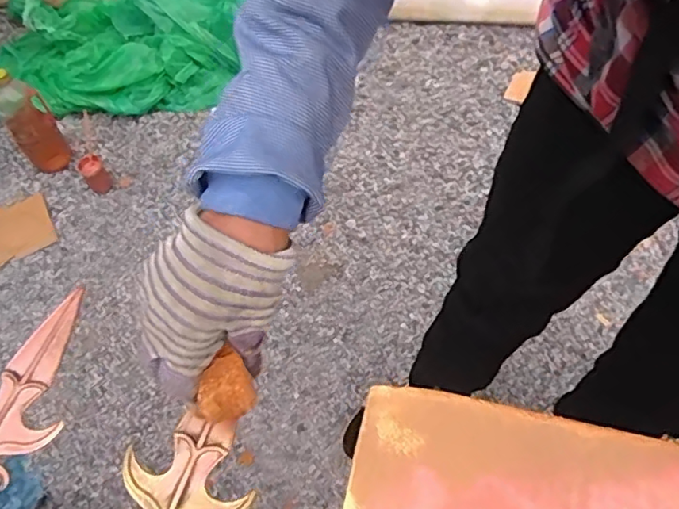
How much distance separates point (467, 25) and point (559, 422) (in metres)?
1.422

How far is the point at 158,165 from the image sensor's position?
127.6cm

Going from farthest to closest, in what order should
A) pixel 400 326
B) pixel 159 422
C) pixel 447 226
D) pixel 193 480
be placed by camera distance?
pixel 447 226, pixel 400 326, pixel 159 422, pixel 193 480

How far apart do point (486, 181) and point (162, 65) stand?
0.795m

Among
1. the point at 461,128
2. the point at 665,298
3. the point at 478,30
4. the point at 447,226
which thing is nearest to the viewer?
the point at 665,298

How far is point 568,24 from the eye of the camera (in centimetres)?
44.2

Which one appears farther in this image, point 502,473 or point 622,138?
point 622,138

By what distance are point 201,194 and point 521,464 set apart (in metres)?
0.208

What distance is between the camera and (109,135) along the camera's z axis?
1330mm

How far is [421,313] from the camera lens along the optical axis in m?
1.099

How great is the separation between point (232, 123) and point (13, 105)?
106.8 centimetres

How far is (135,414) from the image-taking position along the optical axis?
3.247 feet

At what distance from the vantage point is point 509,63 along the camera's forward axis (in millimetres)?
1440

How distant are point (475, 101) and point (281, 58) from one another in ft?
3.875

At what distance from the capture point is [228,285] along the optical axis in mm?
289

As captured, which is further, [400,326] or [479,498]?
[400,326]

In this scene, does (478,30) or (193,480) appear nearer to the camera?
(193,480)

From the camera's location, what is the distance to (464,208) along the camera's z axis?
48.08 inches

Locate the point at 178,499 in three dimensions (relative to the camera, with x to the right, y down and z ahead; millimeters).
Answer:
(-96, 146, 330)

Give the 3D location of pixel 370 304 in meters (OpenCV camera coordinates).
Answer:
(0.058, 0.098, 1.105)

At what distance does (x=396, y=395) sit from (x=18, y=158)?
131.4 cm

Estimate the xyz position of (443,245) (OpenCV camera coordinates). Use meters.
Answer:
(0.209, -0.019, 1.176)

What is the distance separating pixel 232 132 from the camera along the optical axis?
29.2cm
